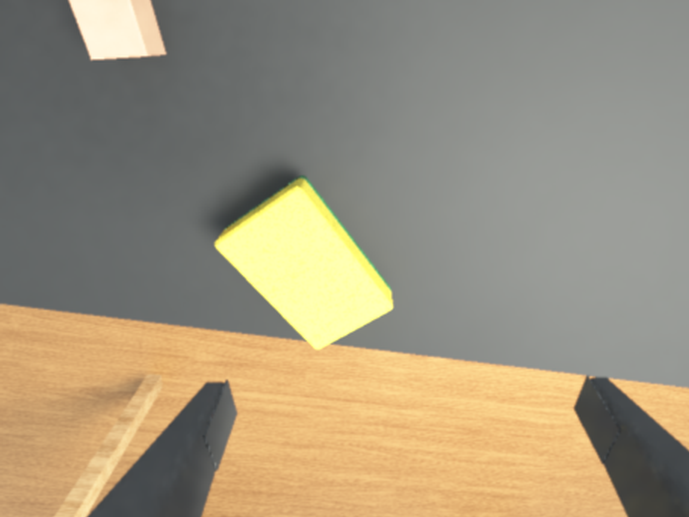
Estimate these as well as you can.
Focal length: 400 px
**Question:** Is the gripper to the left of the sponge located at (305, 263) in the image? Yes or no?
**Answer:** no

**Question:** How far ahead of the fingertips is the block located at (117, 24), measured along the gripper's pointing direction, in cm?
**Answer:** 17 centimeters

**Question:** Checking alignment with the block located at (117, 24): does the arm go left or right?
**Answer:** left

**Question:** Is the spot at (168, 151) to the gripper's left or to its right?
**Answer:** left

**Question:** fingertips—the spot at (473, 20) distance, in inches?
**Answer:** 9 inches

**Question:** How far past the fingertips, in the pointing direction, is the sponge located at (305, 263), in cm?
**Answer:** 17 centimeters

